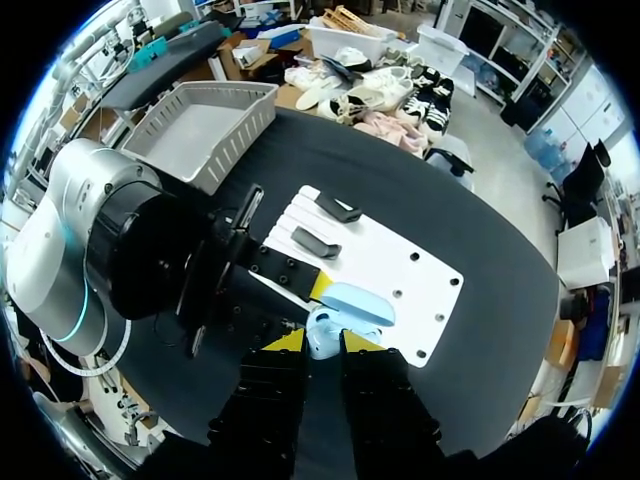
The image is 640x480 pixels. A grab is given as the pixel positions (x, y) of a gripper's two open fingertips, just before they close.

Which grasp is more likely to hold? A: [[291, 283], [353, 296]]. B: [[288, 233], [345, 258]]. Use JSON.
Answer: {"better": "B", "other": "misses"}

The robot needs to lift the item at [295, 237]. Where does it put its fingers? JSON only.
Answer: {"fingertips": [[307, 260], [323, 234]]}

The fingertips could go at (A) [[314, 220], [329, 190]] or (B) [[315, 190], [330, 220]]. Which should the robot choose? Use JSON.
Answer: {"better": "A", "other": "slips"}

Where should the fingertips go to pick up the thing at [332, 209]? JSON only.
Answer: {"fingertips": [[329, 224], [343, 201]]}

